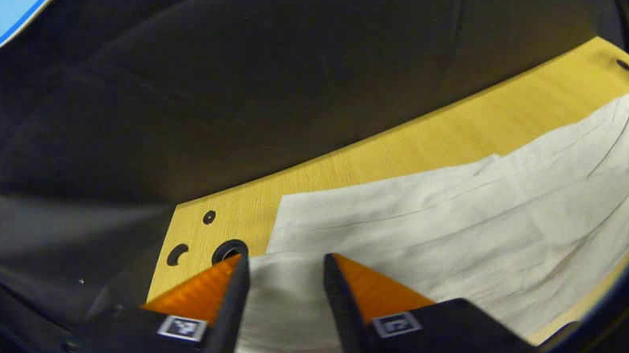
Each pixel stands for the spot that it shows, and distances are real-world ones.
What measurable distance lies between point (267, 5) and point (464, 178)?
9.08 inches

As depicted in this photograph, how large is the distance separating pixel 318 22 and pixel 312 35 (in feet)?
0.038

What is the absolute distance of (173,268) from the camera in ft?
0.895

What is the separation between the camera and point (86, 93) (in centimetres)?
13.0

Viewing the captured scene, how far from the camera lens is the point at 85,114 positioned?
0.479 feet

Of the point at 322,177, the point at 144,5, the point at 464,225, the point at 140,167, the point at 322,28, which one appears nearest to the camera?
the point at 144,5

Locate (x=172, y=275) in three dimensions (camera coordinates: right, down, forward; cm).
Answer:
(-17.1, 14.9, 26.4)

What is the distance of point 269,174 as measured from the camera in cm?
31.9

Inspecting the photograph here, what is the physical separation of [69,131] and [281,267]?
25.0 cm

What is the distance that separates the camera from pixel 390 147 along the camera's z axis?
287mm

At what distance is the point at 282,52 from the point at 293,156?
0.492 ft

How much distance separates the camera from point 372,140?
0.305 meters

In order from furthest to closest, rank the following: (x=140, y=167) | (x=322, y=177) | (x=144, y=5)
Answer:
(x=322, y=177) > (x=140, y=167) > (x=144, y=5)

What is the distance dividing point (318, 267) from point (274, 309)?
57 millimetres

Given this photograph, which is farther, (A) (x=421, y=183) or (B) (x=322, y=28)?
(A) (x=421, y=183)

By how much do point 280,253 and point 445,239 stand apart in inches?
5.84

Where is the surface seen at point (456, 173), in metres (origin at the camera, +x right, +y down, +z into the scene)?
(0.140, 0.001, 0.223)

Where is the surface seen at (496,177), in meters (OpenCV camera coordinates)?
(0.172, 0.008, 0.198)

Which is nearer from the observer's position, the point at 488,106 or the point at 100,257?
the point at 488,106

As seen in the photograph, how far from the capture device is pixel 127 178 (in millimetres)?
243

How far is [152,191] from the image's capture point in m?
0.283

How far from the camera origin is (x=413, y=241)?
198 millimetres

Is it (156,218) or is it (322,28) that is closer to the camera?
(322,28)
